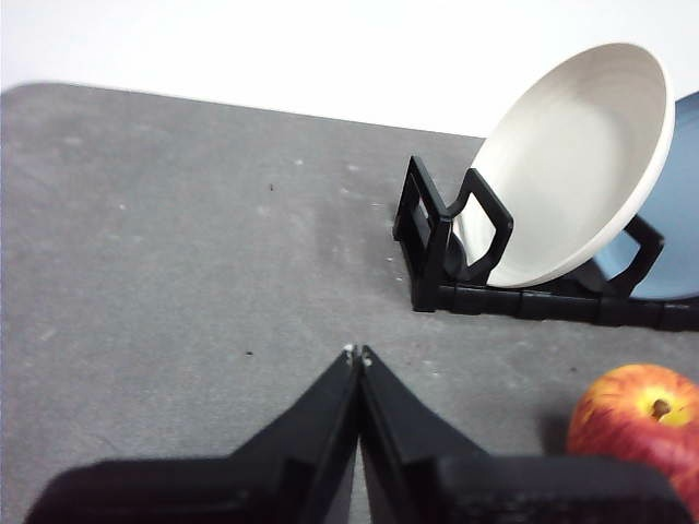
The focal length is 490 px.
(1) Sideways, where's the light blue plate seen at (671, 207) compared to the fingertips in m?
Solution: My estimate is 0.266 metres right.
(2) Along the approach axis, how far is the light blue plate ahead of the jaws in m?
Solution: About 0.299 metres, forward only.
